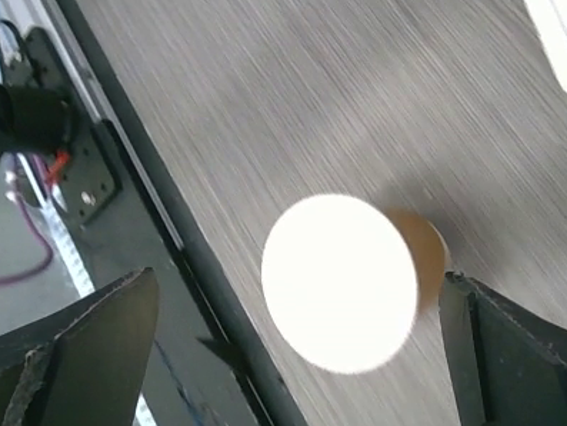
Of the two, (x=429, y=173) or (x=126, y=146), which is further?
(x=126, y=146)

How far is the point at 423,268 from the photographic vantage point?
274 millimetres

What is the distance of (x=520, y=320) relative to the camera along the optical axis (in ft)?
0.344

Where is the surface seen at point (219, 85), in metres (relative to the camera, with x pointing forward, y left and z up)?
(0.440, 0.050, 0.099)

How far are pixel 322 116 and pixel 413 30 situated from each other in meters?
0.083

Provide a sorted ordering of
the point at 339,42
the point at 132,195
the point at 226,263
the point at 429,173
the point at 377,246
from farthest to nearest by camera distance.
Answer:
the point at 132,195 > the point at 226,263 > the point at 339,42 > the point at 429,173 > the point at 377,246

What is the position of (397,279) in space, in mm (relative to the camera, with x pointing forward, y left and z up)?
(262, -54, -31)

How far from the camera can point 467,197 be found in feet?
1.091

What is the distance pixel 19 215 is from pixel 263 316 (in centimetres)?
33.0

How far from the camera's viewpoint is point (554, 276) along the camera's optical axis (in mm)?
306

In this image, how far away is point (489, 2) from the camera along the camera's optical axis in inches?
12.58

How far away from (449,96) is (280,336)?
20.9 cm

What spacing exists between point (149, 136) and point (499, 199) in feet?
0.976

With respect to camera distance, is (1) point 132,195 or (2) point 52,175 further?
(2) point 52,175

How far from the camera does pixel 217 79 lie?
44.0 centimetres

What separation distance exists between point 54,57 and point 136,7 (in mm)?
114

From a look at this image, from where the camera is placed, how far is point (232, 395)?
1.466ft

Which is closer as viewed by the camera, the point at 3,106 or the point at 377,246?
the point at 377,246

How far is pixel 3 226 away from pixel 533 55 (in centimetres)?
55.6

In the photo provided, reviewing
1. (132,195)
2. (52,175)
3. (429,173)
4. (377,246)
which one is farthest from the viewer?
(52,175)

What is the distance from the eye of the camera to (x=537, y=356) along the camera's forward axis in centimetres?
8.9

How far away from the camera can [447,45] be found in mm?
335

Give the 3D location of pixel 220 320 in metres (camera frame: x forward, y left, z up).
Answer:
(0.468, 0.052, -0.090)
